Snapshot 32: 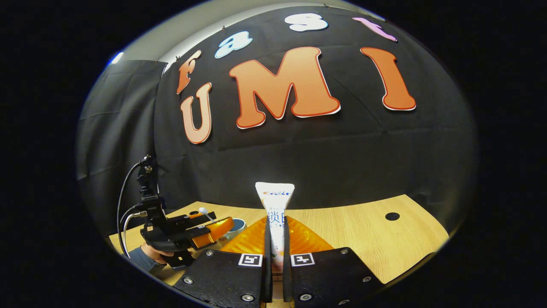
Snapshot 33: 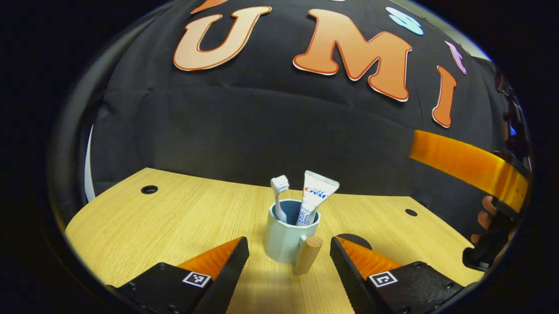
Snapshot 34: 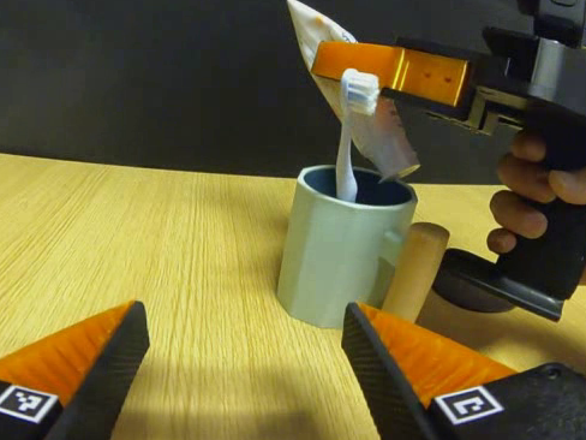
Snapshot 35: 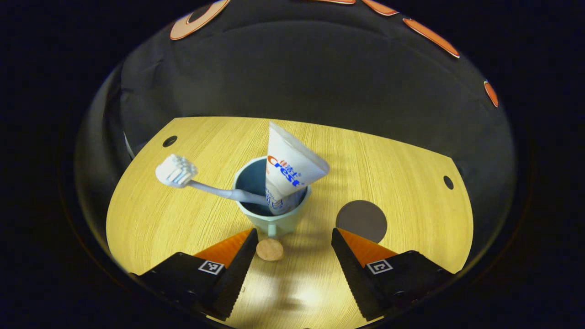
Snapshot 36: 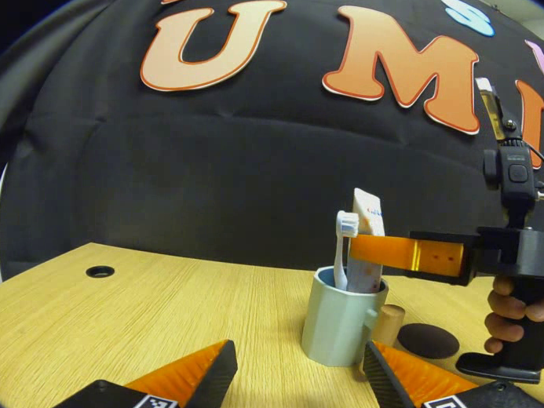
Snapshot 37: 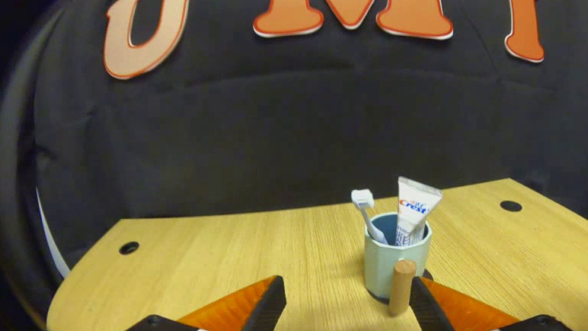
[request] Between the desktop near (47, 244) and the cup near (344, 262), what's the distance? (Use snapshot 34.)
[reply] Roughly 0.243 metres.
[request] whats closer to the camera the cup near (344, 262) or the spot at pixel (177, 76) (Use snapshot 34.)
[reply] The cup near (344, 262).
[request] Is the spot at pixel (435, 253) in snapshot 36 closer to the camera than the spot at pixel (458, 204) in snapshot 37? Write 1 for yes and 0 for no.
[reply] 1
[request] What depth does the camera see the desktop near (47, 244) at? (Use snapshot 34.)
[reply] Roughly 0.282 metres.
